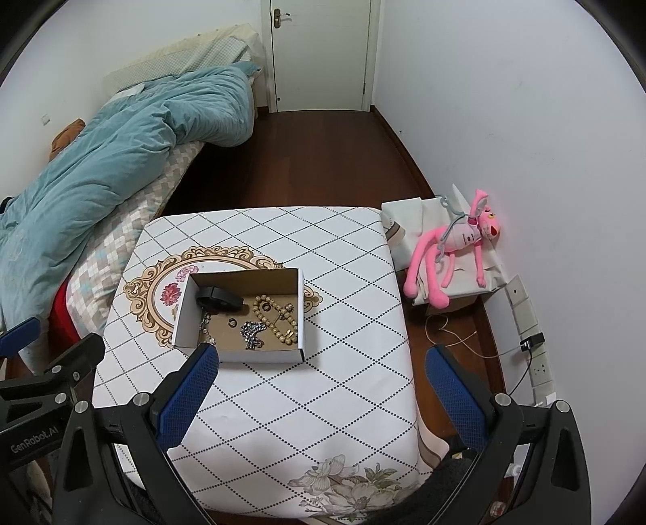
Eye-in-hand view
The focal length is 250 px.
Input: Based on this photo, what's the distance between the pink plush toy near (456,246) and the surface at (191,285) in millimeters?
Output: Approx. 766 mm
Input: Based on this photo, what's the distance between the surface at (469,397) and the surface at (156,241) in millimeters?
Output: Approx. 594 mm
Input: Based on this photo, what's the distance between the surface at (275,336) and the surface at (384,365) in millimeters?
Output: Approx. 168 mm
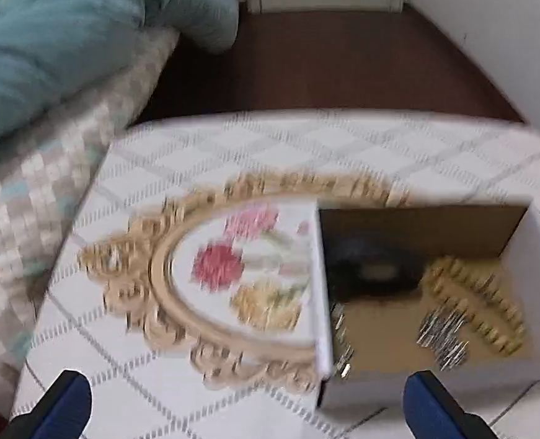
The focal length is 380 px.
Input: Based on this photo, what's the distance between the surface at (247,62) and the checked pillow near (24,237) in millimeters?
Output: Approx. 1380 mm
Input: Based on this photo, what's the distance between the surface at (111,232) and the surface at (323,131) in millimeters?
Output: Approx. 250 mm
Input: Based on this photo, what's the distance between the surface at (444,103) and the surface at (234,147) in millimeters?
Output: Approx. 1146 mm
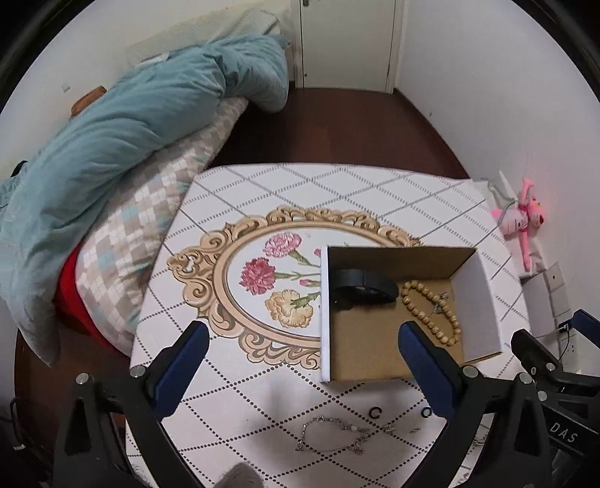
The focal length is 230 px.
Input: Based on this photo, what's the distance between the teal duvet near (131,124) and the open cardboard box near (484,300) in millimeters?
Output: Approx. 562 mm
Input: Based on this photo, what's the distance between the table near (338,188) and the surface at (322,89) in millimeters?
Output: Approx. 1936 mm
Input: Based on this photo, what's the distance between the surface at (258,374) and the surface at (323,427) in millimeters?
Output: Approx. 86 mm
